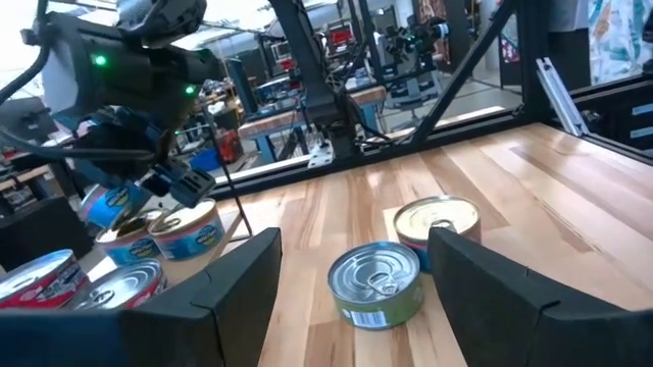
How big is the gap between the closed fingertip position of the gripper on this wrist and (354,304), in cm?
18.2

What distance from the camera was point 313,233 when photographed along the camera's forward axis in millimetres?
466

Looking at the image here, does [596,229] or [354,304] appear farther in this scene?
[596,229]

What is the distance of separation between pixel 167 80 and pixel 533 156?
0.496m

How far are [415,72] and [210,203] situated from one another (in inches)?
85.72

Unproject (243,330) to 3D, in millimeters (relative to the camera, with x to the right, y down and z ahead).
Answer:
(-18, 31, 71)

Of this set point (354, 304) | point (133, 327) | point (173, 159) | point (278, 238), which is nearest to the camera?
point (133, 327)

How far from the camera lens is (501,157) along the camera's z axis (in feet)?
1.701

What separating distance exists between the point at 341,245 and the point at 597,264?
254 millimetres

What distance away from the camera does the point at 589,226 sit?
0.320 metres

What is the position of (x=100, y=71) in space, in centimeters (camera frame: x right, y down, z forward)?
(-18.0, -9.1, 25.8)

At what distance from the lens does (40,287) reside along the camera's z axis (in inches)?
11.68

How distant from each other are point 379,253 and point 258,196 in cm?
39.9

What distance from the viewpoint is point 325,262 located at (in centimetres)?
39.4

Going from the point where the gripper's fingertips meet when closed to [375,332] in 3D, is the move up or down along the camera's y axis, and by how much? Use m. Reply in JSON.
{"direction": "down", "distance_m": 0.104}

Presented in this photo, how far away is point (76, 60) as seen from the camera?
24.4 cm

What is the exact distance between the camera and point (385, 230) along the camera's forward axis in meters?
0.419

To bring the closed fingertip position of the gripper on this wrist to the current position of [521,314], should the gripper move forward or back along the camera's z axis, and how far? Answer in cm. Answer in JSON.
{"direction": "back", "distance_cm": 4.6}

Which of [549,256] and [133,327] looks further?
[549,256]

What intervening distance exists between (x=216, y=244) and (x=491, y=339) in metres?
0.383

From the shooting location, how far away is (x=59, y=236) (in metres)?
2.938

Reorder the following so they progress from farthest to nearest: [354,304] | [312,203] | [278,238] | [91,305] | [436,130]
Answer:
1. [436,130]
2. [312,203]
3. [91,305]
4. [354,304]
5. [278,238]

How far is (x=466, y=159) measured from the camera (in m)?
0.553

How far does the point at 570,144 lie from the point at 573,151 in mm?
29

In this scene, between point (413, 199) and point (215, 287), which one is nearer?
point (215, 287)

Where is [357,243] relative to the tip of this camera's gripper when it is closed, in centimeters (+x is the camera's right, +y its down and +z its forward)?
(2.6, 5.1, 30.2)

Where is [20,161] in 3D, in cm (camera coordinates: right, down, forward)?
(-308.3, -25.2, 327.6)
